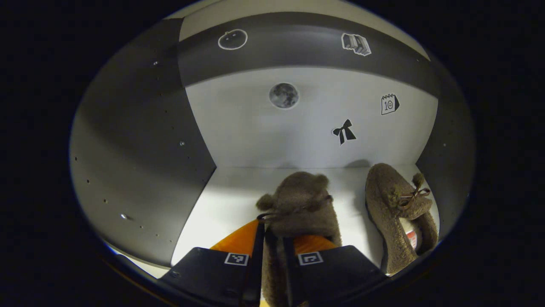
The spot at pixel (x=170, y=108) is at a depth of 149 mm.
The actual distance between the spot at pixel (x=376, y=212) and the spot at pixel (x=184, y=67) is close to 363 mm.
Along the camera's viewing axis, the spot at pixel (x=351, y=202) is 181 mm out.
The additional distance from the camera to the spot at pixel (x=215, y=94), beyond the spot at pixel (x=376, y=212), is 51 mm.
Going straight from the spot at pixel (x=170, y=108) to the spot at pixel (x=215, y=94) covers 75 mm.
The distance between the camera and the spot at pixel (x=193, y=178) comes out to 210 mm.
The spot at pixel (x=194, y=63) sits 133 mm from the camera.
